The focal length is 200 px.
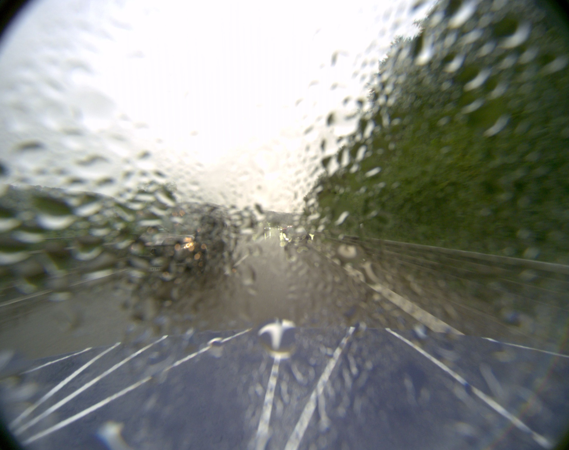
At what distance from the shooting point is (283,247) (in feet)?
47.1

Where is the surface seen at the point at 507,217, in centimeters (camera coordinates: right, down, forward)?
(590, -25, 531)

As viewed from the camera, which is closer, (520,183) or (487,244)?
(520,183)

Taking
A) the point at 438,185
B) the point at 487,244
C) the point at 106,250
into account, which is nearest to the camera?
the point at 487,244

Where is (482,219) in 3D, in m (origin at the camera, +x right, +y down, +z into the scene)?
(5.61, -0.23, 5.70)

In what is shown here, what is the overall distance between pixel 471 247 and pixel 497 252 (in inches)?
34.3

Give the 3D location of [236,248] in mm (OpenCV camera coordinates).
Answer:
(-2973, 1277, 12025)

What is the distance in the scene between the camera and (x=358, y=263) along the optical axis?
7.87 meters

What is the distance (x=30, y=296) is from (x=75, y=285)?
0.90 m

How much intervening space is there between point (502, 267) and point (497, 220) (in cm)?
150

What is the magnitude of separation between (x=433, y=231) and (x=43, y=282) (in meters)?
13.6

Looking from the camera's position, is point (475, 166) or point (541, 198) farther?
point (475, 166)

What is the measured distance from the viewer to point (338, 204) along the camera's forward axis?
23155 mm

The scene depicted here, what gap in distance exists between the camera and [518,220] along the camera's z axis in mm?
5384

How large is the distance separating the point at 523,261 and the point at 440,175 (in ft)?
13.4

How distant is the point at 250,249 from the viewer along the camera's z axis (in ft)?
44.4

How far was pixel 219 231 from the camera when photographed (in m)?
8.74

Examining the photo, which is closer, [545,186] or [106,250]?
[545,186]

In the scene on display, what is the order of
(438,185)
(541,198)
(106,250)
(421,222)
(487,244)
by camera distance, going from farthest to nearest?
(421,222)
(106,250)
(438,185)
(487,244)
(541,198)

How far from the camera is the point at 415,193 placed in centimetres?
889

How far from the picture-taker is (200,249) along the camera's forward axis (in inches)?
256

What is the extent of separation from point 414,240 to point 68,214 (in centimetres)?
1907

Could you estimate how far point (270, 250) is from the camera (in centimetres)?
1309
